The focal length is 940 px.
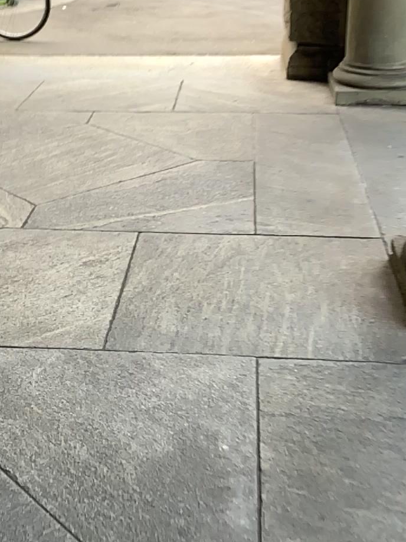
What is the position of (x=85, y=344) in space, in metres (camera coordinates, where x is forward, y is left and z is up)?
(3.05, 0.38, -0.23)

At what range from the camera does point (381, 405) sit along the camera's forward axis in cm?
274

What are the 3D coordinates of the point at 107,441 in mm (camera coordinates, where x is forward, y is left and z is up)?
(2565, 256, -451)

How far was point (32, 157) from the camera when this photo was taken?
479 centimetres

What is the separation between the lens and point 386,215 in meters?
4.07

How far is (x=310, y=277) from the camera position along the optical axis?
11.5 ft

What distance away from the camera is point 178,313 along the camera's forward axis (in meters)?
3.25

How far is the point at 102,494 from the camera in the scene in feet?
7.74

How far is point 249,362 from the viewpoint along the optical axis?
2.96 metres

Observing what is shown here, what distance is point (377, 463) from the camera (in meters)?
2.49

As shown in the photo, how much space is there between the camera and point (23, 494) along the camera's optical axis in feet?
7.73
